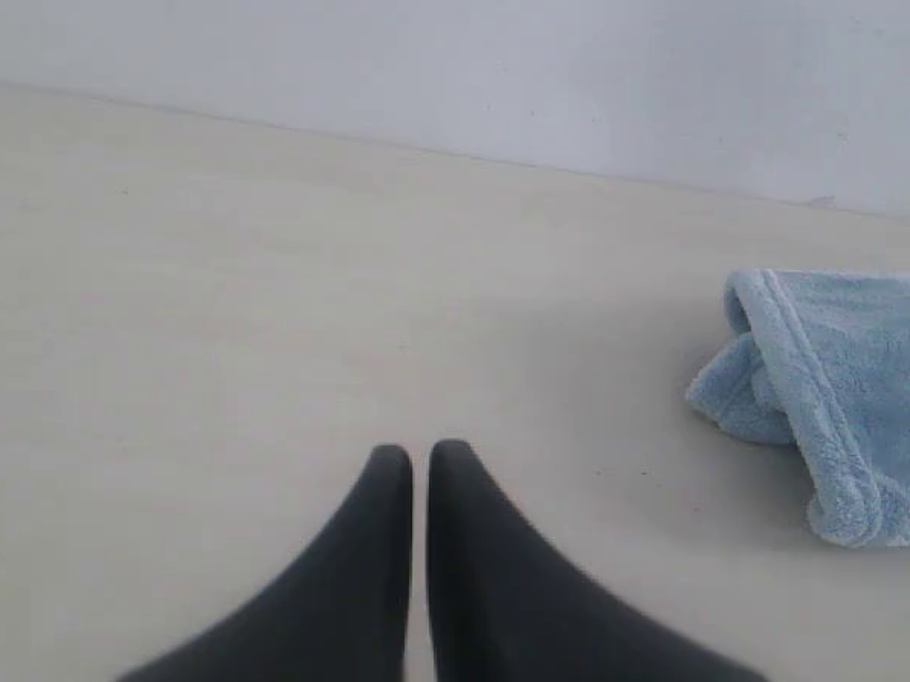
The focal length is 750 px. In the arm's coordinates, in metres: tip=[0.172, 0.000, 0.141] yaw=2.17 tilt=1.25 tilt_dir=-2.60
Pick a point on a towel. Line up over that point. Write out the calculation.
Towel: pixel (813, 373)
Going straight down, the gripper lands: below the picture
Error right in the picture: about 0.193 m
Error up in the picture: about 0.180 m
Picture right, in the arm's axes = (cos(yaw), sin(yaw)) = (cos(2.17), sin(2.17)) = (-0.564, 0.826)
Picture up, in the arm's axes = (-sin(yaw), cos(yaw)) = (-0.826, -0.564)
Move = error right * picture right + error up * picture up = 0.193 * (-0.564, 0.826) + 0.180 * (-0.826, -0.564) = (-0.258, 0.058) m
Target = tip + move = (0.172, 0.000) + (-0.258, 0.058) = (-0.086, 0.058) m
Length of the move = sqrt((-0.258)^2 + 0.058^2) = 0.264 m
Lined up before moving (within 0.02 m)? 0.264 >= 0.02, so no
